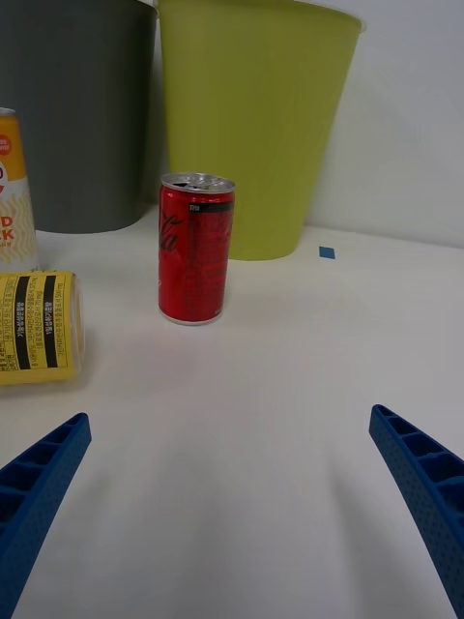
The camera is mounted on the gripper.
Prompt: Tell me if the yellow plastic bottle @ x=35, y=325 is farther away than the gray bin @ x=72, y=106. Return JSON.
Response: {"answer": false}

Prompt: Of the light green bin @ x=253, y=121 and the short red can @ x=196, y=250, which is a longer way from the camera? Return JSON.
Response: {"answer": "light green bin"}

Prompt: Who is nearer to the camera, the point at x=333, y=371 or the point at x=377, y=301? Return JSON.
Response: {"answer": "point at x=333, y=371"}

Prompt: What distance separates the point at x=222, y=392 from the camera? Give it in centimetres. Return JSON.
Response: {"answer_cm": 23.5}

